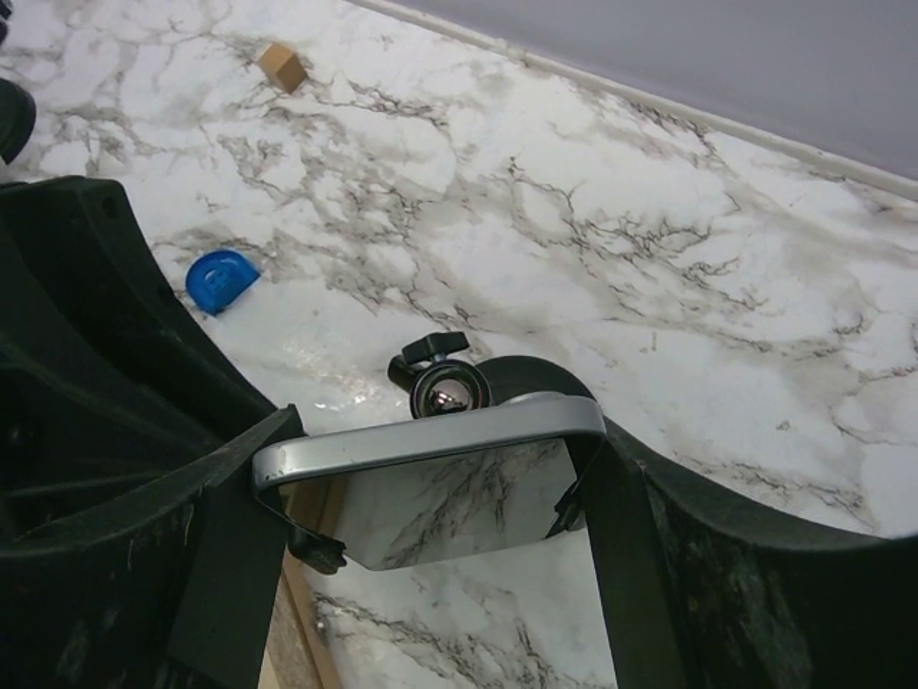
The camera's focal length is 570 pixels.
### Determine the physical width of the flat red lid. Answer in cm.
Not in the image.

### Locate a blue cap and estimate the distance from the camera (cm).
(223, 277), 41.5 cm

